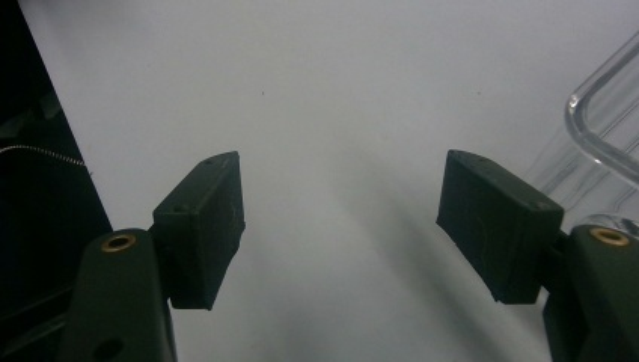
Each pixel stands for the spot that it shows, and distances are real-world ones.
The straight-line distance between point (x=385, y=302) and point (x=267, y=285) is 2in.
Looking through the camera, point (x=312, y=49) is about 7in away.
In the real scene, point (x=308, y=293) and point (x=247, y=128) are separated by 4in, point to point.
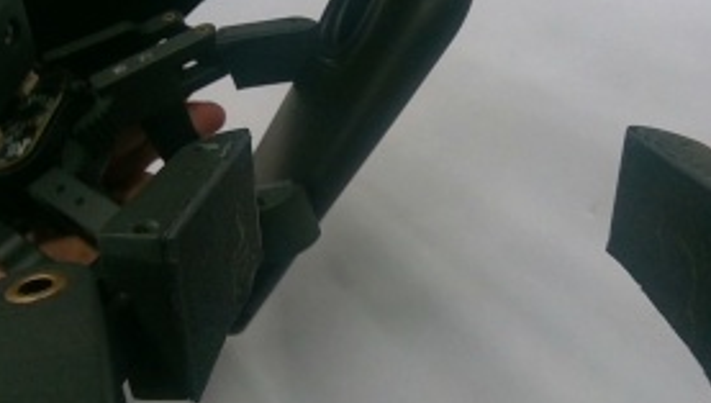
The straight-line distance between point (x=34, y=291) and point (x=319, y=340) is 8in.
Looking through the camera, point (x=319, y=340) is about 11in away.
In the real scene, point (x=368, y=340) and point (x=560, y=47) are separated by 7in, point to point.
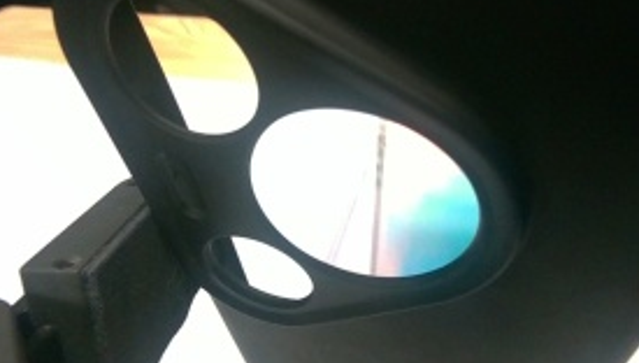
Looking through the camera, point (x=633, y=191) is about 2in away.
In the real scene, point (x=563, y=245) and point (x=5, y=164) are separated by 18in, point to point.
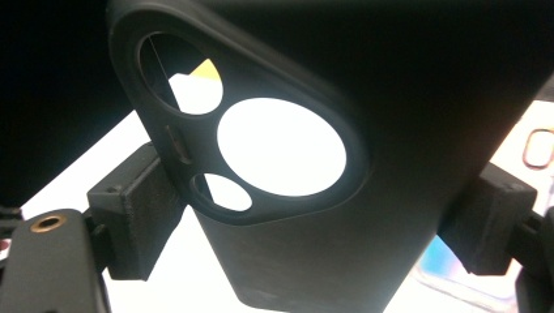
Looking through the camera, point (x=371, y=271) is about 4in away.
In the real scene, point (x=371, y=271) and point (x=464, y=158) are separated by 2in, point to point.
